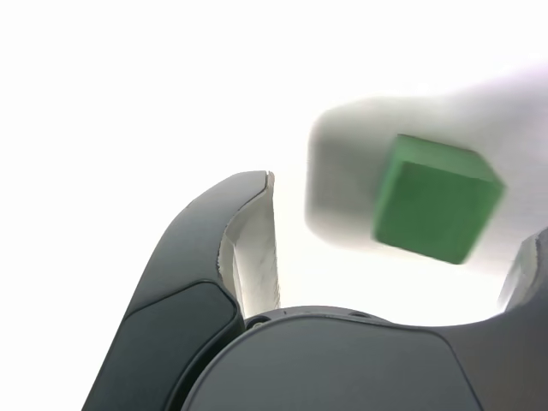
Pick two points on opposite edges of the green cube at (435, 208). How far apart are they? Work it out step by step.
Physical size: about 4.9 cm
Opposite edges: (422, 253), (454, 147)
Apparent size = sqrt((454 - 422)^2 + (253 - 147)^2) = 111 px
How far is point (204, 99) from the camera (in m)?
0.176
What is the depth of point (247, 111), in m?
0.173
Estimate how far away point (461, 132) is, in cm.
15.0
